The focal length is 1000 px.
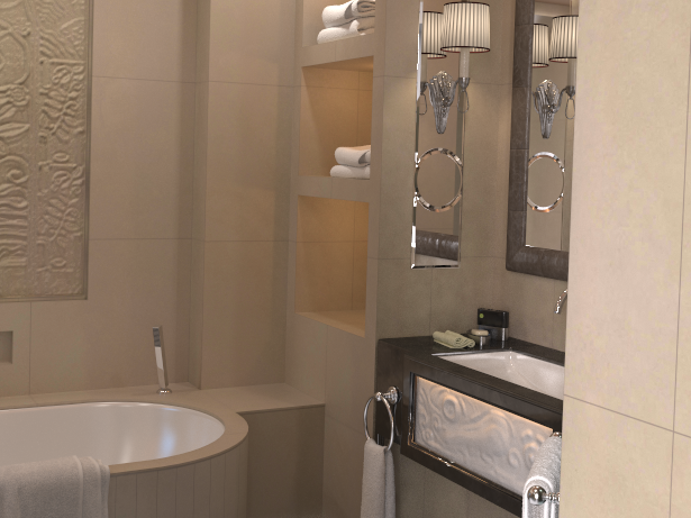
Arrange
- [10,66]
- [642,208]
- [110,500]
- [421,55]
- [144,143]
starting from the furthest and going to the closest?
[144,143]
[10,66]
[421,55]
[110,500]
[642,208]

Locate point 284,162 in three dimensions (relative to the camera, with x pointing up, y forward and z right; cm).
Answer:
(40, 412, -25)

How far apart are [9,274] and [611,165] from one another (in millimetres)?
3022

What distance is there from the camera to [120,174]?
3964mm

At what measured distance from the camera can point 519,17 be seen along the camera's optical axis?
11.4ft

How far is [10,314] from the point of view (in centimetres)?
383

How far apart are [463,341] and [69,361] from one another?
5.21ft

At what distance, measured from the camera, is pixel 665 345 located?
4.01 ft

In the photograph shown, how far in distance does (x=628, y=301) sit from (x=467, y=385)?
170 cm

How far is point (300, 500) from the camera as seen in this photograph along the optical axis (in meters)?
3.89

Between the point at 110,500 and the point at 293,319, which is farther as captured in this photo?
the point at 293,319

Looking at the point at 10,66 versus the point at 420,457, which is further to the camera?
the point at 10,66

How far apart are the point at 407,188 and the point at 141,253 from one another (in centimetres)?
119

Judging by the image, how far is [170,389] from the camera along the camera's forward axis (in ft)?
13.1

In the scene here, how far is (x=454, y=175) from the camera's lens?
142 inches

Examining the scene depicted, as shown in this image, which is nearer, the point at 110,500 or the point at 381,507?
the point at 110,500

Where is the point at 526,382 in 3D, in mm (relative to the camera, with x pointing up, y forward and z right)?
(-408, 3330, 600)

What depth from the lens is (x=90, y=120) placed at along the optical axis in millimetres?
3899

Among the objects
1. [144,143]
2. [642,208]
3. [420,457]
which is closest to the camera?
[642,208]

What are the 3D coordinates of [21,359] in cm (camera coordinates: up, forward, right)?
(-38, 387, -124)

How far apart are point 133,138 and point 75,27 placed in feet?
1.59

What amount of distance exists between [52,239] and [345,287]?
1.21 metres

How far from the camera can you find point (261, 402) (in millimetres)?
3876
